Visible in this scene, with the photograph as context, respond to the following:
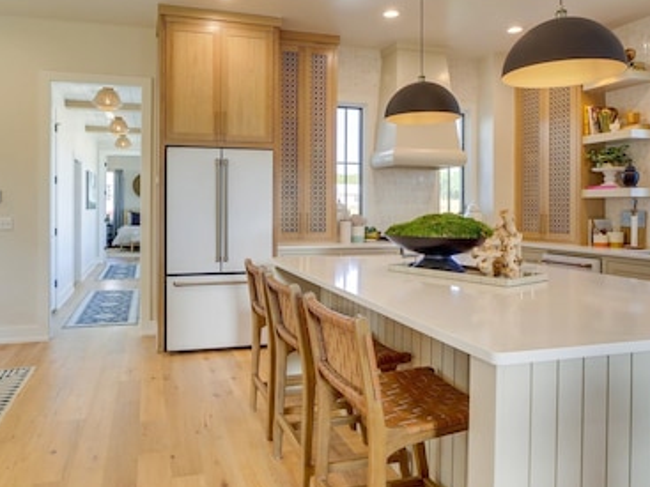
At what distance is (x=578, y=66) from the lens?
7.57 ft

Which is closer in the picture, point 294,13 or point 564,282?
point 564,282

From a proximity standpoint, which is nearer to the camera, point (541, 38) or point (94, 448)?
point (541, 38)

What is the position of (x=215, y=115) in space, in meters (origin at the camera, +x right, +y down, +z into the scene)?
(-0.95, -1.10, 4.12)

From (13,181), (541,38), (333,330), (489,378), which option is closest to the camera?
(489,378)

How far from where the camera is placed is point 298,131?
4.77 metres

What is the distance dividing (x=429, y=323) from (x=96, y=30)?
426 cm

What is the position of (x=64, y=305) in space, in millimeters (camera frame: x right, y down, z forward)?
(-3114, 721, 5763)

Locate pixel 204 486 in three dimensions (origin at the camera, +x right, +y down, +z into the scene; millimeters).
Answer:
(-545, 1064, 2275)

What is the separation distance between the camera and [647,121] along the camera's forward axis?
459 cm

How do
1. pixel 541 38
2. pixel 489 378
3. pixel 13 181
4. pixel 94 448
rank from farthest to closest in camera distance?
pixel 13 181
pixel 94 448
pixel 541 38
pixel 489 378

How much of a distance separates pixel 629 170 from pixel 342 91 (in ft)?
9.06

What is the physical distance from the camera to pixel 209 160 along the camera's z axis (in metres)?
4.10

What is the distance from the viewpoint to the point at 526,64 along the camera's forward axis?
2.11 m

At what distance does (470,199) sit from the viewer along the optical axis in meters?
5.94

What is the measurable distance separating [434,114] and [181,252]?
7.49 feet

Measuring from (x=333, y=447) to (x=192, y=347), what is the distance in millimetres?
1953

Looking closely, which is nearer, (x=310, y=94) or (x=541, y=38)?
(x=541, y=38)

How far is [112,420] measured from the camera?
113 inches

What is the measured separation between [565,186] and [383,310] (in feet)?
13.3

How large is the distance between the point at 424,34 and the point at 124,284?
5.44 metres

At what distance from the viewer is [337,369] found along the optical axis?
172 centimetres

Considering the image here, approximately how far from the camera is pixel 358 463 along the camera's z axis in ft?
6.33
